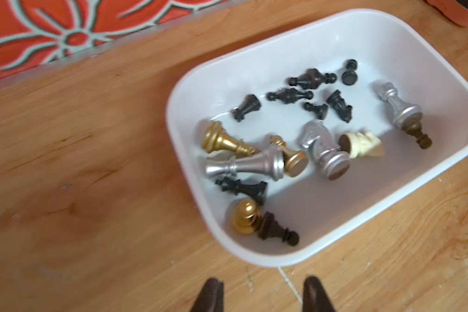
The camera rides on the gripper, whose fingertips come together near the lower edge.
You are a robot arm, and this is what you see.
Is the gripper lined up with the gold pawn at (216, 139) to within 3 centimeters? No.
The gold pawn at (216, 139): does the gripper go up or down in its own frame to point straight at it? You'd move down.
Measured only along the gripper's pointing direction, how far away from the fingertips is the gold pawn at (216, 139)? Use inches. 6.8 inches ahead.
